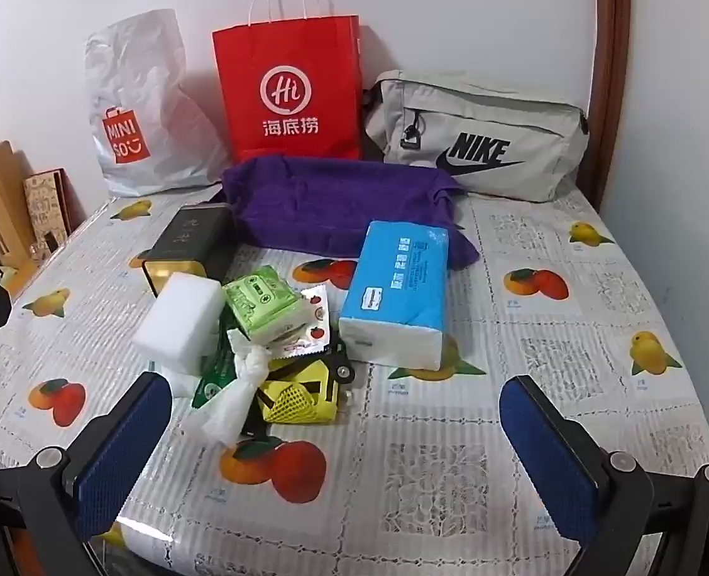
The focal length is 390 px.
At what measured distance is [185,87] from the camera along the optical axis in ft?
2.167

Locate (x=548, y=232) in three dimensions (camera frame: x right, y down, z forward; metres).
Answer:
(0.282, -0.076, 0.508)

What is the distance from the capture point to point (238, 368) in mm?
293

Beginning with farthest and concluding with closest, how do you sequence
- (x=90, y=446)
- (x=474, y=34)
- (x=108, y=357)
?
1. (x=474, y=34)
2. (x=108, y=357)
3. (x=90, y=446)

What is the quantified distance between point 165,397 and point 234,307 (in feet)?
0.744

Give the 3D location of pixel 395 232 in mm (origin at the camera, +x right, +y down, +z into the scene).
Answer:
(44, -58, 407)

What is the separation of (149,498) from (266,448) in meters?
0.108

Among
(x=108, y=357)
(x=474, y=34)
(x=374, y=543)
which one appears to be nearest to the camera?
(x=374, y=543)

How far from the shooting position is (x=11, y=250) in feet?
2.630

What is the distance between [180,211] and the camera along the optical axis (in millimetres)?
457

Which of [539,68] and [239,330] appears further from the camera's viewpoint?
[539,68]

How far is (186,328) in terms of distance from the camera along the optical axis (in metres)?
0.288

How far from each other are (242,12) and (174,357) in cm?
64.3

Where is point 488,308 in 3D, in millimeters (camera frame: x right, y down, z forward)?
(145, 23, 401)

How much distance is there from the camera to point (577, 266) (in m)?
0.449

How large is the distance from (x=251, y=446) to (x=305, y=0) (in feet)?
2.305

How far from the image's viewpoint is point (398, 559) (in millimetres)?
216

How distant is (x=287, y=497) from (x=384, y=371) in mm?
142

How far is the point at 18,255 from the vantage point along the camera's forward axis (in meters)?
0.809

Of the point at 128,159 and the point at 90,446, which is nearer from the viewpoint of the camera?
the point at 90,446

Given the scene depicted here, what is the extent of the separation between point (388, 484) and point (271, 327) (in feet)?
0.508

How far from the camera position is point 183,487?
25.4 cm

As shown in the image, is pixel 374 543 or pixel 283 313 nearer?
pixel 374 543
